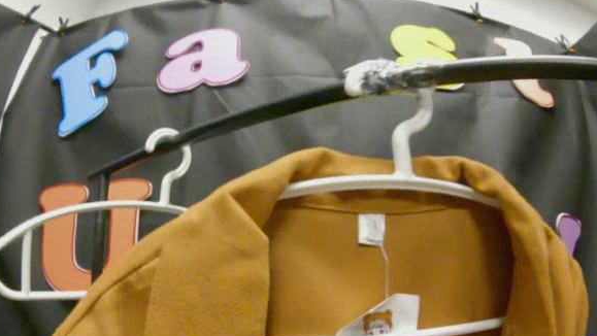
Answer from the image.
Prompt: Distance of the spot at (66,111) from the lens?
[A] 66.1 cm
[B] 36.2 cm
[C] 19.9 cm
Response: [A]

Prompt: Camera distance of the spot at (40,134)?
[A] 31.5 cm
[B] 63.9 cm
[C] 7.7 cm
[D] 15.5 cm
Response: [B]

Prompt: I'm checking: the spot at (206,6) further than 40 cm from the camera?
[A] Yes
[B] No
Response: [A]

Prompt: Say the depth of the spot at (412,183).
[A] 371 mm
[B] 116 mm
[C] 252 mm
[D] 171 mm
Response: [D]

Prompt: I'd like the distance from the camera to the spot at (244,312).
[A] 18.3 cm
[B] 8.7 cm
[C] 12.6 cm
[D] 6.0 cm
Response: [C]

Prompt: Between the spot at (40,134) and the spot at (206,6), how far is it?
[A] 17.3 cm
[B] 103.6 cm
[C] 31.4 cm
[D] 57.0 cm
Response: [D]

